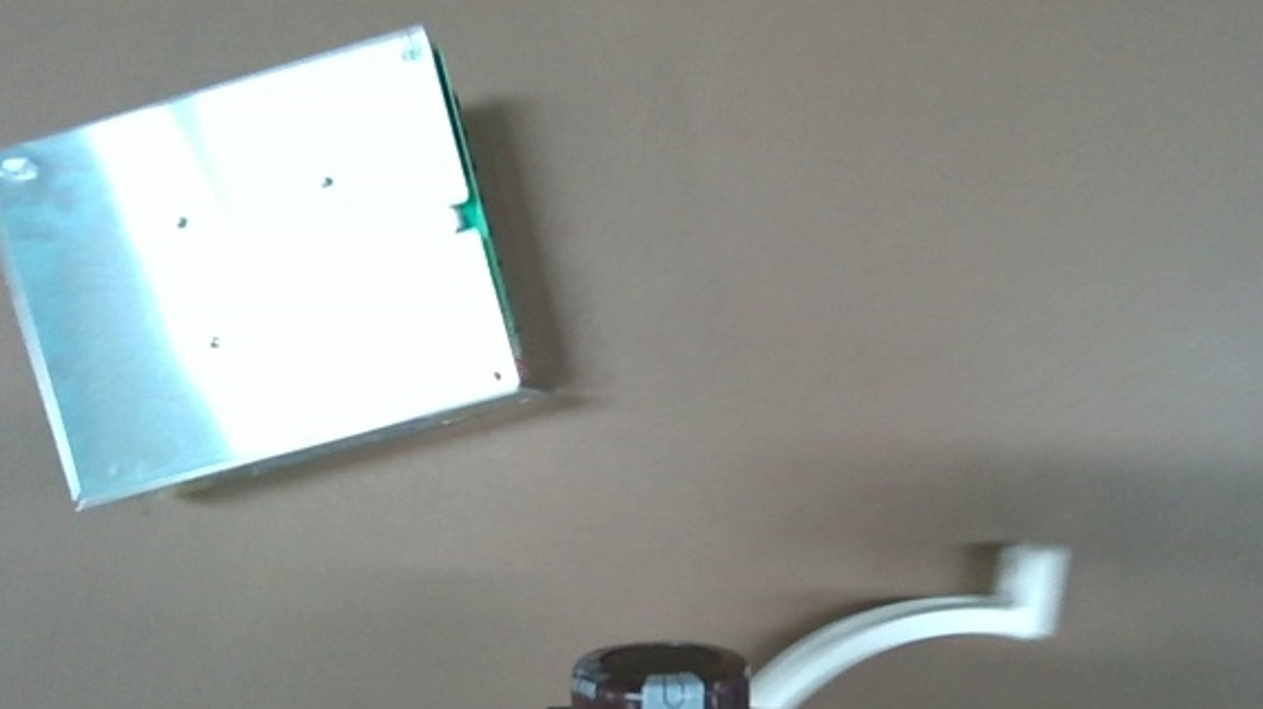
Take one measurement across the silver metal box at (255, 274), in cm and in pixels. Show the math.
Physical size ≈ 13.1 cm
Endpoints: (27, 342), (482, 208)
Size in the image = √((482 - 27)² + (342 - 208)²) = 474 px
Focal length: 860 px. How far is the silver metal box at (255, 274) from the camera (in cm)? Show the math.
Depth = focal length · physical size / size in the image = 860 · 13.1 / 474 = 23.8 cm
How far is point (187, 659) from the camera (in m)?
0.277
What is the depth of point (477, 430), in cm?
27.0
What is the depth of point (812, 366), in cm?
26.5
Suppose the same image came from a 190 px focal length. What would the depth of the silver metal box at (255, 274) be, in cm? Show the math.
Depth = focal length · physical size / size in the image = 190 · 13.1 / 474 = 5.3 cm
